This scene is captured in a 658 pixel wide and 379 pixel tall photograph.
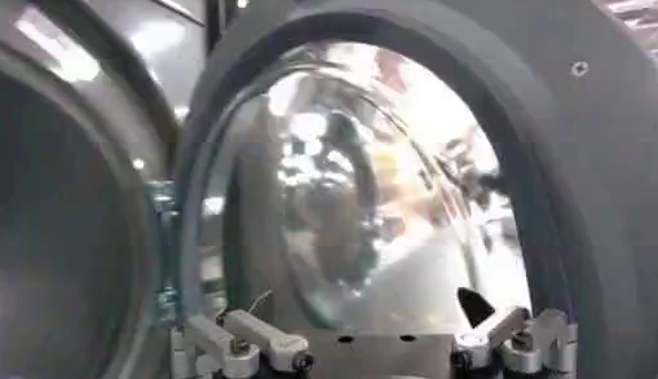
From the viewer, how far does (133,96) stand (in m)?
0.518

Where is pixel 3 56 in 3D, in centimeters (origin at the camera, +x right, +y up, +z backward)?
(-29.2, 11.9, -40.0)

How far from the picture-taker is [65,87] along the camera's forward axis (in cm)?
45.1

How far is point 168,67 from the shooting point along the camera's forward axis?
22.08 inches

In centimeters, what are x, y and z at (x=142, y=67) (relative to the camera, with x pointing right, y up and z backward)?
(-22.1, 14.4, -52.1)

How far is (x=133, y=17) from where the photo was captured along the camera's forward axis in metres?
0.509

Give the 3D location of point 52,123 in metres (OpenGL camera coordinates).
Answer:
(-0.286, 0.068, -0.457)

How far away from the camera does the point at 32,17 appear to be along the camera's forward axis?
41.8 cm

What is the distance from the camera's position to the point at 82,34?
462mm

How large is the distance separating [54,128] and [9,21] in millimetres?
106

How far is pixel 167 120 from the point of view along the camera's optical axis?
0.560m

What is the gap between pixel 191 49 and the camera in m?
0.603

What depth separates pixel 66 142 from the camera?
470mm

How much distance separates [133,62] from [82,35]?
0.196ft
